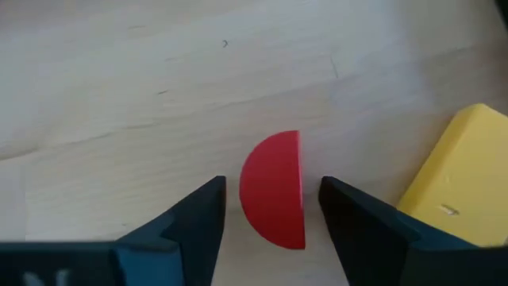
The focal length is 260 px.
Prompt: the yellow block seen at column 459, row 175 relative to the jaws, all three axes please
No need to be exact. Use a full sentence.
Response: Using the gripper's own axes, the move from the fingertips to the yellow block seen at column 459, row 175 is 0.06 meters to the right, 0.01 meters up and 0.02 meters back.

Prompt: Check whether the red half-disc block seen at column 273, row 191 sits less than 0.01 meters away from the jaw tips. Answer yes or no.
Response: No

